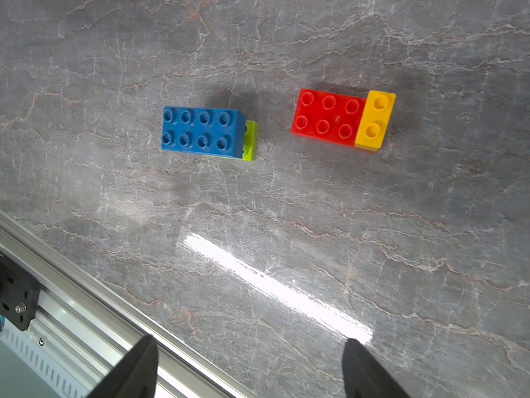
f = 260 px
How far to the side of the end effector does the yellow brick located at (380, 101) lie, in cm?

Roughly 8.1 cm right for the yellow brick located at (380, 101).

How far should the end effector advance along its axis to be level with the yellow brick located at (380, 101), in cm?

10.7 cm or so.

